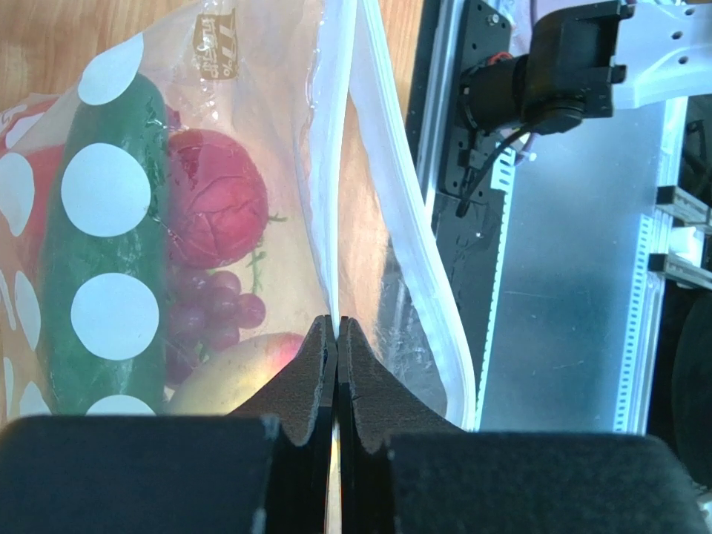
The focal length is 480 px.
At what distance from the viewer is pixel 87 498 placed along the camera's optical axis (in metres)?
0.029

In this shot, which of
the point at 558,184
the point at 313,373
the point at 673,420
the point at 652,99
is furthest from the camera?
the point at 673,420

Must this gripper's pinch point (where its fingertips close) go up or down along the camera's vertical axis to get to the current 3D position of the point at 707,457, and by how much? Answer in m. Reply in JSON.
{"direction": "down", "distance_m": 0.294}

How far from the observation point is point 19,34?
0.263 meters

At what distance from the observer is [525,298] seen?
578mm

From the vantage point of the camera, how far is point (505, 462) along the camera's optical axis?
0.105 feet

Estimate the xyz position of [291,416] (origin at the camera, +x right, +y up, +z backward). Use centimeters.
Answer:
(-1.1, -2.4, -7.7)

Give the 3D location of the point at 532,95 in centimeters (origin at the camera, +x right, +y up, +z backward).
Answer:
(14.5, 14.1, -39.9)

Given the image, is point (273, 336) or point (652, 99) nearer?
point (273, 336)

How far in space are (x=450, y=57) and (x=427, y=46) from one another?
25 millimetres

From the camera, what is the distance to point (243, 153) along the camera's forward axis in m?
0.157

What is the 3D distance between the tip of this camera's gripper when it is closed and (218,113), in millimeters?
80

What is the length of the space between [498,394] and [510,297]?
11.2 cm

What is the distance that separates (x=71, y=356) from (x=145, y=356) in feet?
0.076

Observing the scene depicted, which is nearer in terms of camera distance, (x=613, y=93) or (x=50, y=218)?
(x=50, y=218)

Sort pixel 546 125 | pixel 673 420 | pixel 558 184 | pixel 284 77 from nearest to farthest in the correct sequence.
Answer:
pixel 284 77 < pixel 546 125 < pixel 558 184 < pixel 673 420

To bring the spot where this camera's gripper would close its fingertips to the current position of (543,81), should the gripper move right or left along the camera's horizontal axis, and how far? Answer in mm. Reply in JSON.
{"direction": "right", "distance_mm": 155}

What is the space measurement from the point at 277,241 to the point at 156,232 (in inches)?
1.51

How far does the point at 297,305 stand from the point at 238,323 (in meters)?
0.021

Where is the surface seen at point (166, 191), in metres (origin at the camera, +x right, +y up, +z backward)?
(-0.060, 0.024, -0.150)

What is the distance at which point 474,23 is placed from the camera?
1.568 feet

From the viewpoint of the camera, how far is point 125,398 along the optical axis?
15.2 cm

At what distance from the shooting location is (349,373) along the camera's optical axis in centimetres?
10.0

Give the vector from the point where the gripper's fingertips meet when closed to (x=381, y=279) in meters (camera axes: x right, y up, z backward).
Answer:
(0.029, 0.008, -0.292)

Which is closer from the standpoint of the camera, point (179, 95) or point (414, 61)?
point (179, 95)

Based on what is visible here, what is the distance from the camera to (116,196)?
146mm

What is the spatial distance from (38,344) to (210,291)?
0.199ft
